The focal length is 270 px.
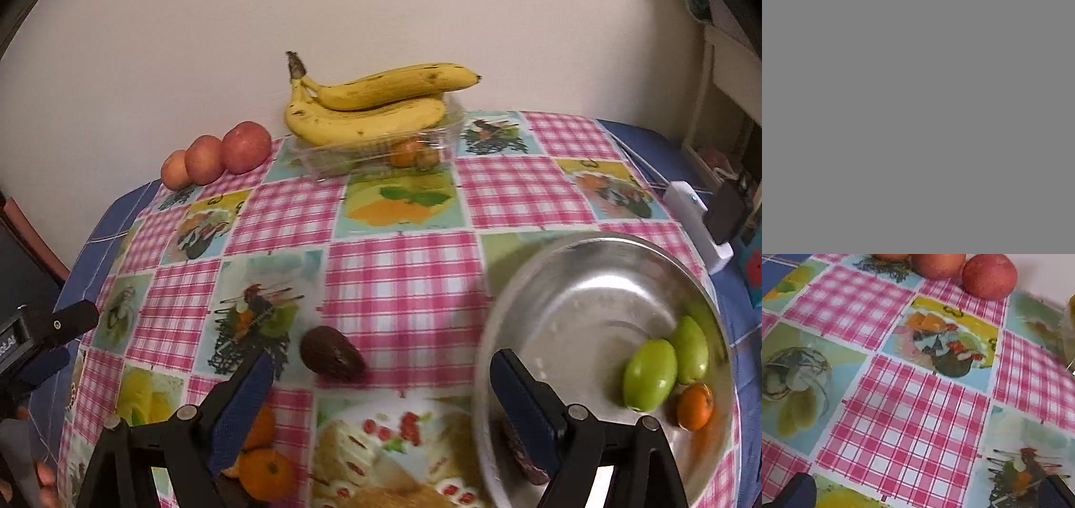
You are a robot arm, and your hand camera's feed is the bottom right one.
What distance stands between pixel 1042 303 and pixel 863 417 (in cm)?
35.9

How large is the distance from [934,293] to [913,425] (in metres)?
0.20

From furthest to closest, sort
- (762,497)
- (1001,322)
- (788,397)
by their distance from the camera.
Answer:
(1001,322), (788,397), (762,497)

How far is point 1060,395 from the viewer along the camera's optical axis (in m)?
0.28

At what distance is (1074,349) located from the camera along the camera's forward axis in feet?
0.96

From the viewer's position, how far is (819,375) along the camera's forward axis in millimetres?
240

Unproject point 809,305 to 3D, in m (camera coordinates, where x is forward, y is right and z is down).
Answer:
(0.288, -0.129, -0.091)

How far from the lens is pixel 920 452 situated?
219 mm

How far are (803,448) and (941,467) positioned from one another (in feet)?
0.38

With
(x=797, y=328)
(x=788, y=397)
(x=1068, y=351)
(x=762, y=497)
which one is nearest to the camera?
(x=762, y=497)

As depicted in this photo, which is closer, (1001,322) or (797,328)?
(797,328)

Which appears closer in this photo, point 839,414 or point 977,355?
point 839,414

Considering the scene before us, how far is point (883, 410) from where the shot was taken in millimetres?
234

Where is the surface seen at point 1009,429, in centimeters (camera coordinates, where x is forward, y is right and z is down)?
(24.7, 8.9, 4.7)

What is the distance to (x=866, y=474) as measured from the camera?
198 mm

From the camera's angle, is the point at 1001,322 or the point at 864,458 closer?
the point at 864,458

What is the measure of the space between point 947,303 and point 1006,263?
0.11 meters

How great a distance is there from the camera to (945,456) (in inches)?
8.69

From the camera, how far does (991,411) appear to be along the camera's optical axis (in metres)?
0.25

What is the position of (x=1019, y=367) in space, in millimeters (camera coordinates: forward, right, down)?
(298, 119, -16)

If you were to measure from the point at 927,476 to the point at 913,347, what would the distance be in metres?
0.13

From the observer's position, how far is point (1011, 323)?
0.36 metres
